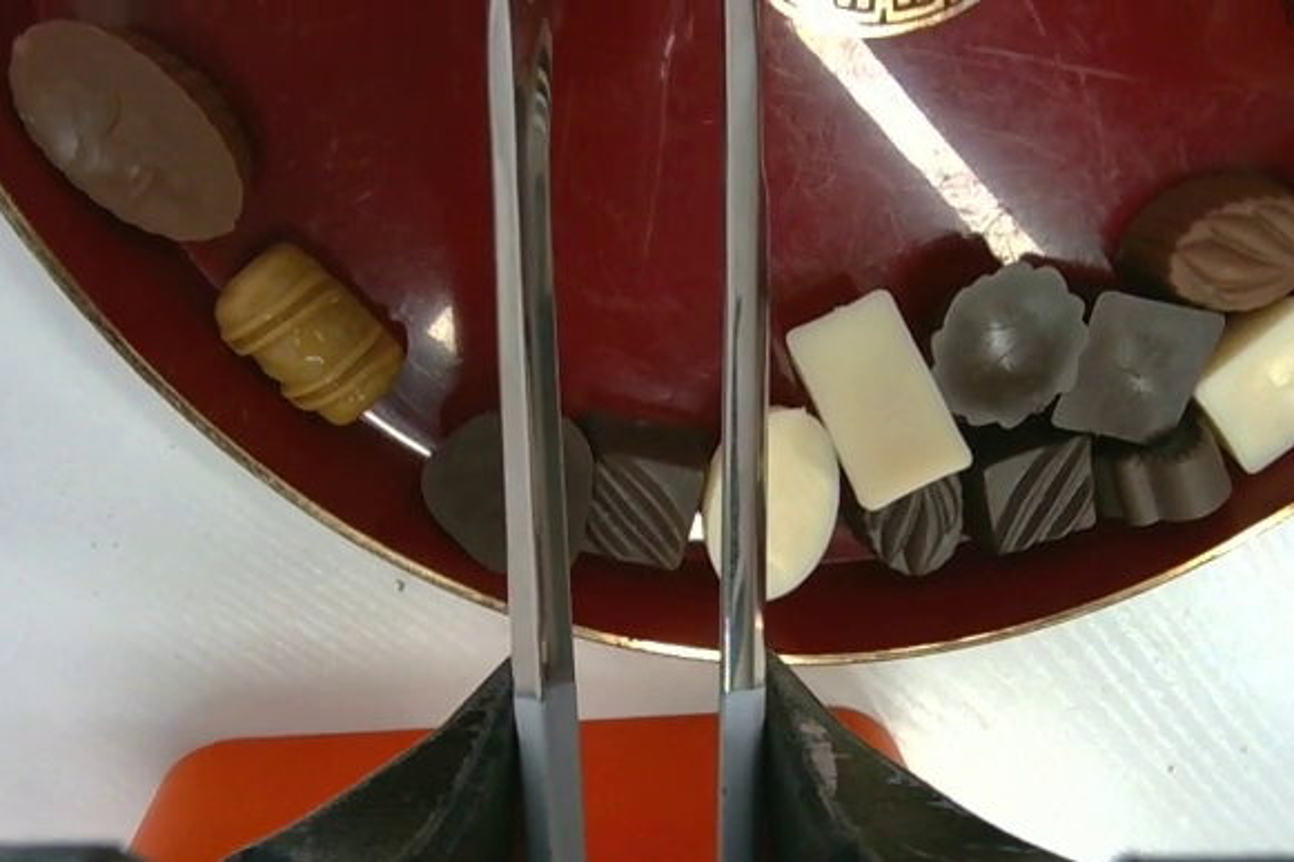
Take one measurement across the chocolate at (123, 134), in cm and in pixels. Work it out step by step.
Physical size ≈ 2.5 cm
Endpoints: (87, 193), (171, 56)
Size in the image = √((171 − 87)² + (193 − 56)²) = 161 px
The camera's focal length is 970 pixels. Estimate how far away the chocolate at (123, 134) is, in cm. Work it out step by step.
Distance = focal length × physical size ÷ size in the image = 970 × 2.5 ÷ 161 = 15.1 cm
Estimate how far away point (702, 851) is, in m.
0.196
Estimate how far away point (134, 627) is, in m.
0.209
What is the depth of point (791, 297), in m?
0.185
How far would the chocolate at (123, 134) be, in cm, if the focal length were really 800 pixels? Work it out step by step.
Distance = focal length × physical size ÷ size in the image = 800 × 2.5 ÷ 161 = 12.4 cm
